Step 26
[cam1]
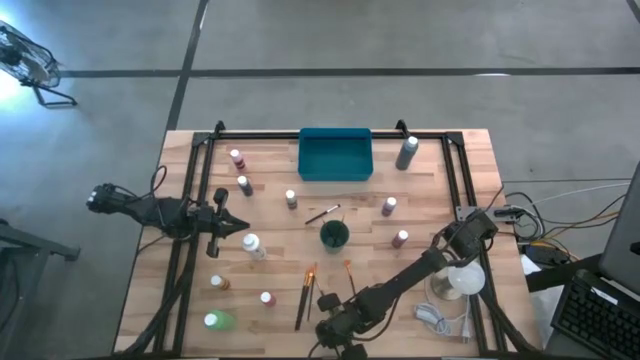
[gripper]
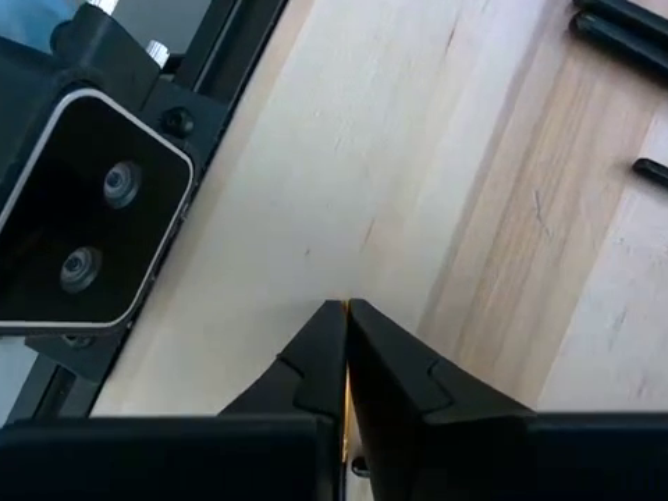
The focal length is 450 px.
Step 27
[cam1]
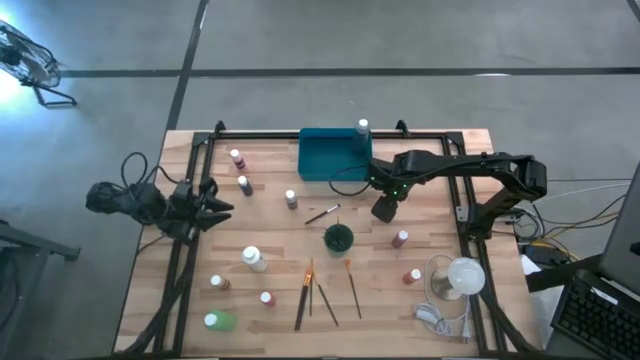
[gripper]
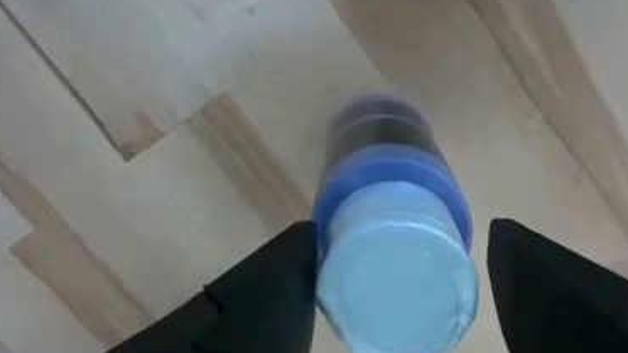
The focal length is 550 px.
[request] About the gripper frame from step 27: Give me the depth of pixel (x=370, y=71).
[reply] 6.9 inches or so.
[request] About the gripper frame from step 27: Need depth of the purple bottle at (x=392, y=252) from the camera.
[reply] 3.5 inches, roughly.
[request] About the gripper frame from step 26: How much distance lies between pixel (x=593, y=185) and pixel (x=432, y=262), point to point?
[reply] The distance is about 1.4 inches.
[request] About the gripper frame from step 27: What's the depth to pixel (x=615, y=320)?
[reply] 2.5 inches.
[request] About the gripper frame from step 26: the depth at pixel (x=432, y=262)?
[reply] 3.8 inches.
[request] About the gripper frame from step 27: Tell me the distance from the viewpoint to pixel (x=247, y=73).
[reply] Its depth is about 7.1 inches.
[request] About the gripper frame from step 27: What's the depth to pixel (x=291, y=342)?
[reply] Maybe 3.3 inches.
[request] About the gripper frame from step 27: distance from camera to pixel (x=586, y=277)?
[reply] Roughly 3.0 inches.
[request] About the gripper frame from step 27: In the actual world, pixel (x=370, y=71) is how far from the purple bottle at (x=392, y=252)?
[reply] They're about 3.9 inches apart.
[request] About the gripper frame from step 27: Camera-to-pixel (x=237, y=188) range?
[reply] It's roughly 7.6 inches from the lens.
